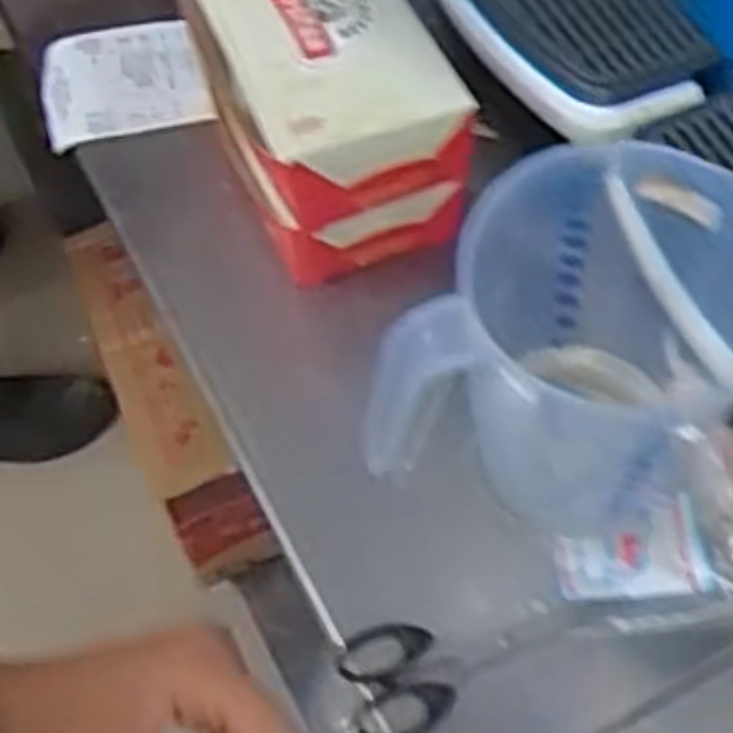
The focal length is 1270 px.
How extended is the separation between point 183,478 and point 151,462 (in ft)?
0.168

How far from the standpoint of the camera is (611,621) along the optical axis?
66.9cm

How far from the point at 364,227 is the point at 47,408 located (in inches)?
40.94

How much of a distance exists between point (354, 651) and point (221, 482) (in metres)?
0.638

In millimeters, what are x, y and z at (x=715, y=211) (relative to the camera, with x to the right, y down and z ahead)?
(172, -76, 615)

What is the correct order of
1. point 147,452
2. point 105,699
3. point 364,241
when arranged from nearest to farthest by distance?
1. point 105,699
2. point 364,241
3. point 147,452

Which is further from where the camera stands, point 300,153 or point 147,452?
point 147,452

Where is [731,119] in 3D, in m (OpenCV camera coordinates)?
(0.221, -0.149, 0.752)

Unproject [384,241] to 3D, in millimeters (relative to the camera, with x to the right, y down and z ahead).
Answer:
(11, -77, 777)

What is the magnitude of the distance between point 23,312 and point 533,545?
135.5cm

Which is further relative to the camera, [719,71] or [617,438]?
[719,71]

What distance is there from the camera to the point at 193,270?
827 mm

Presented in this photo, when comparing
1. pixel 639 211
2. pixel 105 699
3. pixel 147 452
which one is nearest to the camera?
pixel 105 699

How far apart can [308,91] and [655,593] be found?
33.1 cm

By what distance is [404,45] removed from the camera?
72.2 centimetres

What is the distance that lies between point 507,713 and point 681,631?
102 millimetres

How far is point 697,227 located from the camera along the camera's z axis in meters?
0.624

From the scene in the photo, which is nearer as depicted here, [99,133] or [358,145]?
[358,145]

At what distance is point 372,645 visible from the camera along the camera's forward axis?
2.193 feet

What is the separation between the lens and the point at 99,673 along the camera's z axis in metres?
0.408

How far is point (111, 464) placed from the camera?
5.548ft

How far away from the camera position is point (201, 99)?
0.856 m

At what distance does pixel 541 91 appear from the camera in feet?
2.577
